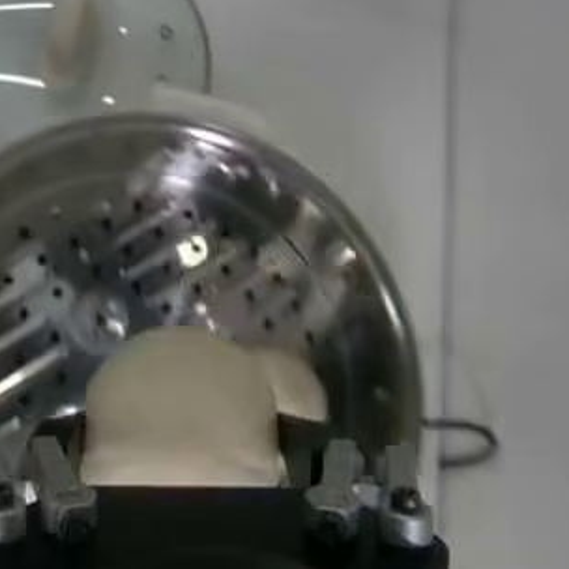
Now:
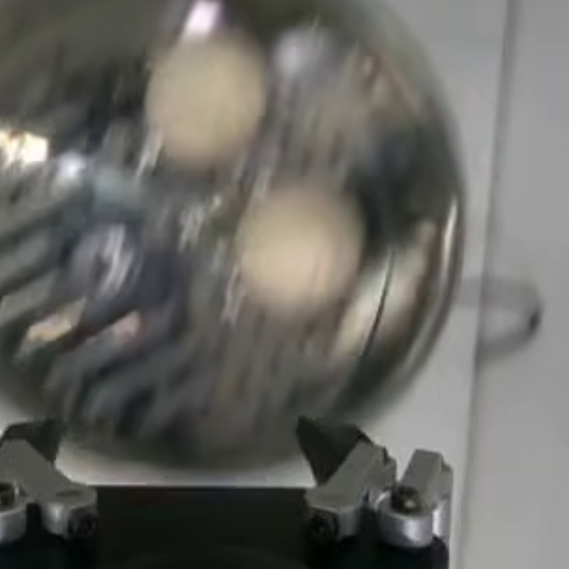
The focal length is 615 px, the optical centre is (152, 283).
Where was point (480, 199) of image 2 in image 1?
[433, 324]
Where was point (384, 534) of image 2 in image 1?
on the gripper
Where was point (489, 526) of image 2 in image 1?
out of view
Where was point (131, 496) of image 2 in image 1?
on the gripper
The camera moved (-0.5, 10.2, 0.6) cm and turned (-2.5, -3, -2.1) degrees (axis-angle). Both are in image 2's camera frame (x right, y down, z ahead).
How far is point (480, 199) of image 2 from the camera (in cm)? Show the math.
Same point in image 1: (433, 324)
Lens distortion: small
Without the rotation = (433, 324) rotated by (2.5, 3, 2.1) degrees = (471, 309)
Shift in y = 309 - 199 = 110 px
Pixels from centre = 309 - 283 = 26 px
Depth = (focal length × move down - pixels from centre × move ahead) / shift = (615 × 10.2 - 26 × 0.6) / 110 = (6273 - 15.6) / 110 = 6257.4 / 110 = 56.9 cm
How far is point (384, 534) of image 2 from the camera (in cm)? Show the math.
Same point in image 1: it moves with the camera, so can't triangulate
Depth ≈ 14.8 cm
